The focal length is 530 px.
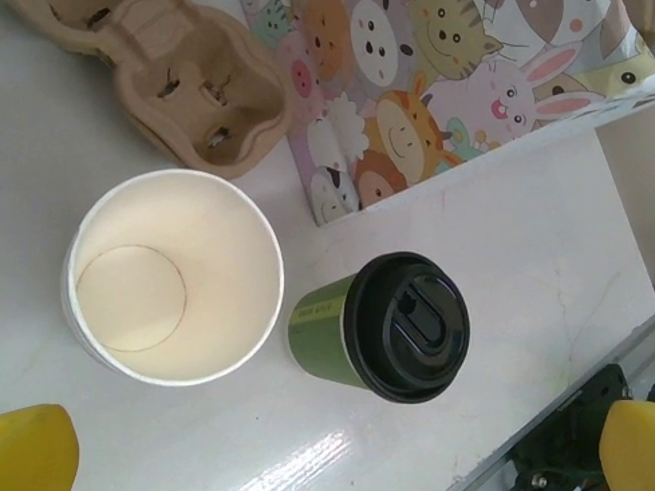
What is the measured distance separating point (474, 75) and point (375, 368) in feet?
0.533

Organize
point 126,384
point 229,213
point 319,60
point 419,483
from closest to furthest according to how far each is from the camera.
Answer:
1. point 229,213
2. point 126,384
3. point 319,60
4. point 419,483

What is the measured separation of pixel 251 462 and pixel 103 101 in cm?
26.3

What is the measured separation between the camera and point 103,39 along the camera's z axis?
30.6cm

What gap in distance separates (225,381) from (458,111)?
23.0cm

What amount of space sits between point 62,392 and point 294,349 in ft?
0.482

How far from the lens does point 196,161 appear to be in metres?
0.320

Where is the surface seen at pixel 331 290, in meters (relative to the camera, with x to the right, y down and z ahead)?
(0.003, 0.029, 0.336)

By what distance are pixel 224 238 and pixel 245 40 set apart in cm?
16.5

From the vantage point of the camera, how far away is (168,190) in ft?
0.761

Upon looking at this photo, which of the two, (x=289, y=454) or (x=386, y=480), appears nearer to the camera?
(x=289, y=454)

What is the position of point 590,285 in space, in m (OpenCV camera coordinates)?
(0.302, 0.046, 0.603)

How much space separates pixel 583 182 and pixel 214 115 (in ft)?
1.544

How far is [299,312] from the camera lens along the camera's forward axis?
0.368 m

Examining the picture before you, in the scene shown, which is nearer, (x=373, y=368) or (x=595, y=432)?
(x=373, y=368)

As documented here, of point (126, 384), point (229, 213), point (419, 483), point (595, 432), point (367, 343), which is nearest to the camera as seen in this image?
point (229, 213)

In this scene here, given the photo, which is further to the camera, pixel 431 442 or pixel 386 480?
pixel 431 442

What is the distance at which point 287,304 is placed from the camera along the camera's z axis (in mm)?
395

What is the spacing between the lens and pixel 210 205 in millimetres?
246

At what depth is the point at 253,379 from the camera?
37.0cm

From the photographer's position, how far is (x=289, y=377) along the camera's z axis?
15.14 inches

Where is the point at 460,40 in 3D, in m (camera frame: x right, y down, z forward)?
(0.066, -0.101, 0.258)

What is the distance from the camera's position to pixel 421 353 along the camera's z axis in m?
0.297
